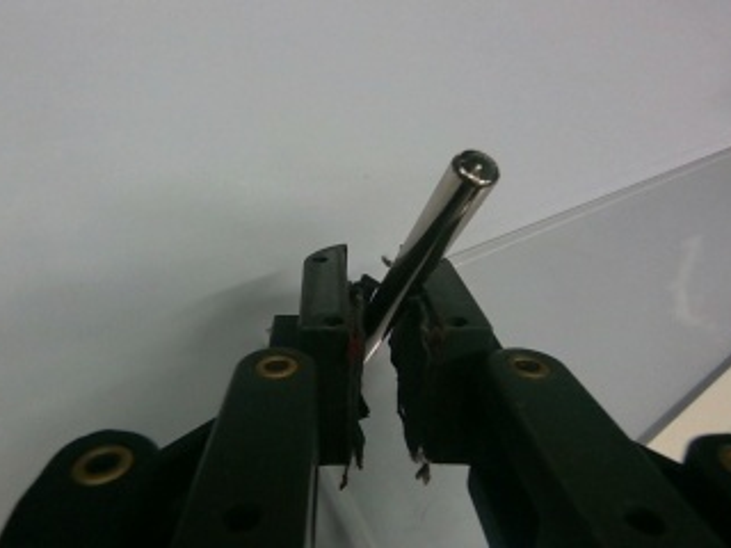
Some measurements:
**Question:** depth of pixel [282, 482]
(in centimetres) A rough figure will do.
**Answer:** That's 5 cm.

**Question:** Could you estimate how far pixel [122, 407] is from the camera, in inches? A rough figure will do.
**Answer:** Close to 4 in.

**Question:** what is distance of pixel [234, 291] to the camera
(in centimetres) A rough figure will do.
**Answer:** It's about 12 cm away.

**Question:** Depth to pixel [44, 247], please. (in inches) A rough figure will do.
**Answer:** About 4 in from the camera.

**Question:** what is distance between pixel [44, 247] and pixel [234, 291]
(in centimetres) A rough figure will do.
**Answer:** Best guess: 5 cm.

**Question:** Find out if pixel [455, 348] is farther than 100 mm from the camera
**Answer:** No

